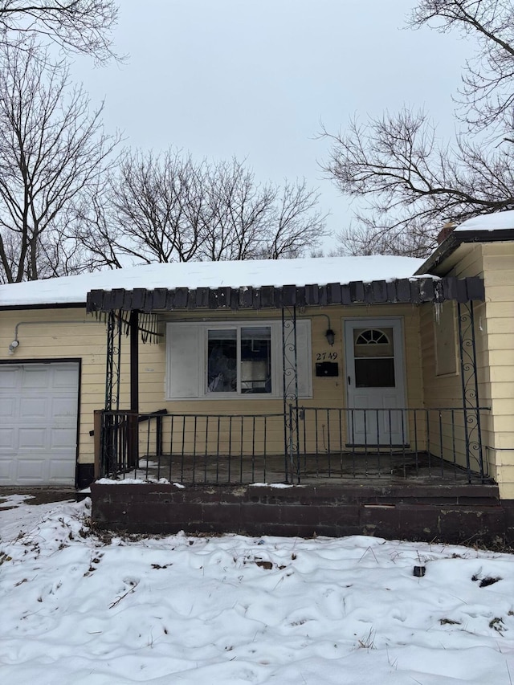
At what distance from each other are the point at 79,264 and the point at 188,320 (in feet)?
44.2

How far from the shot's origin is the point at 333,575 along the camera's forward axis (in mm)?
3691

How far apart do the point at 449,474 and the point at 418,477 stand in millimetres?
436

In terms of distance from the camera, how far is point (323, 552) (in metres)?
4.12

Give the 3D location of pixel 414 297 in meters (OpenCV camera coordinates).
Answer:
(1.54, -0.44, 4.46)

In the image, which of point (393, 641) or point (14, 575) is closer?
point (393, 641)

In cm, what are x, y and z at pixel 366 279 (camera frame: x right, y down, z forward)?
(133, -77, 550)

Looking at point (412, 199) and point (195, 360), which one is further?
point (412, 199)

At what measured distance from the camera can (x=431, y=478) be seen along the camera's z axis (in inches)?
187

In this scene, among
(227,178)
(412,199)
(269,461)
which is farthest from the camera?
(227,178)

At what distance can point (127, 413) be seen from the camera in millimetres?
5305

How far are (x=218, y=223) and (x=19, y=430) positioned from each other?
14335 millimetres

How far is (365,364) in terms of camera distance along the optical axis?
23.4 ft

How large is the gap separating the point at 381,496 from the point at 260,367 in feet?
10.7

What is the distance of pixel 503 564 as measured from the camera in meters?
3.72

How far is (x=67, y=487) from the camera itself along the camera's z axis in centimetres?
731

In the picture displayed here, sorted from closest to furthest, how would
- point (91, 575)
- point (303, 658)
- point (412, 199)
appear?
point (303, 658) < point (91, 575) < point (412, 199)

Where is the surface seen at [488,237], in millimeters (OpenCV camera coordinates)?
(2158, -980, 4234)

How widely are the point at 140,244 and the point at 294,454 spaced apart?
1533 cm

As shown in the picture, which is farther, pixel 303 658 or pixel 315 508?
pixel 315 508

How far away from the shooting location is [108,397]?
5.39 m

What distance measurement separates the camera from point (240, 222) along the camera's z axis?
20.1 meters

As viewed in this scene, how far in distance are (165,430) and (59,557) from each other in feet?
10.6
